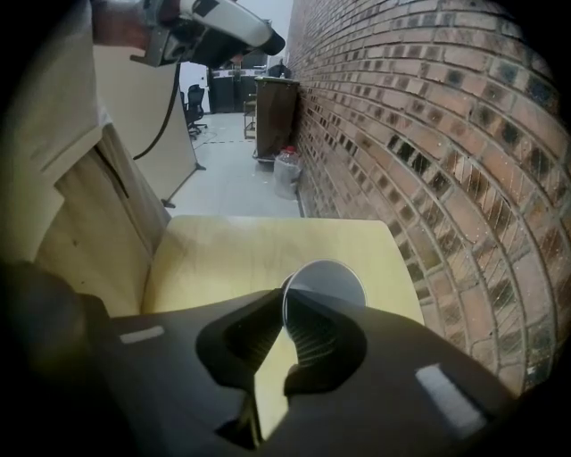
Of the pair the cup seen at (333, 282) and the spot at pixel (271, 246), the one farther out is the spot at pixel (271, 246).
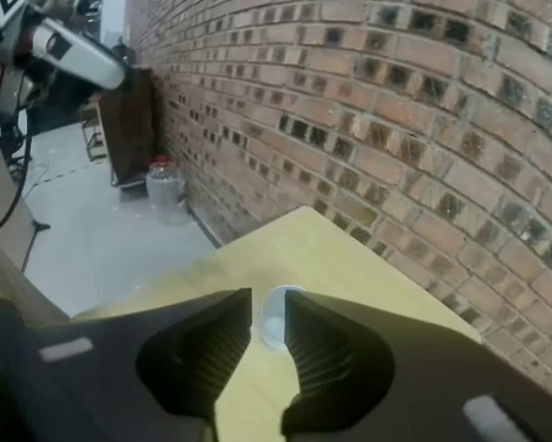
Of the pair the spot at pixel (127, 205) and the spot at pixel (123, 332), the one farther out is the spot at pixel (127, 205).
